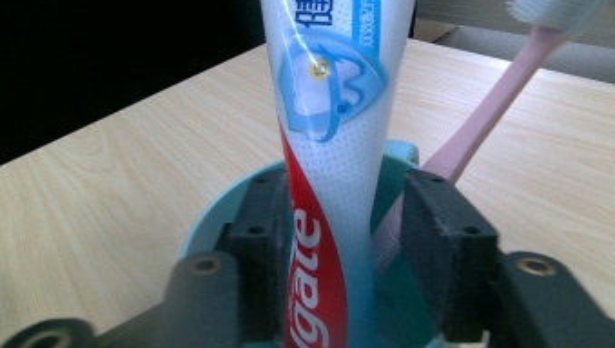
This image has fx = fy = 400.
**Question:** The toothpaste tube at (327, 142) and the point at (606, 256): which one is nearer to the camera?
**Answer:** The toothpaste tube at (327, 142).

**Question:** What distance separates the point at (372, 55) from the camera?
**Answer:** ~8.1 cm.

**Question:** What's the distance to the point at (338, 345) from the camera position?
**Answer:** ~9.3 cm.

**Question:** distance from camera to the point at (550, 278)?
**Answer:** ~6.4 cm.

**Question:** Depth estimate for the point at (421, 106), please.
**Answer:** ~34.4 cm.

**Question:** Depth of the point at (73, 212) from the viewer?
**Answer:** ~30.9 cm.

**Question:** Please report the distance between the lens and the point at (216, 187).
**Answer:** ~30.4 cm.

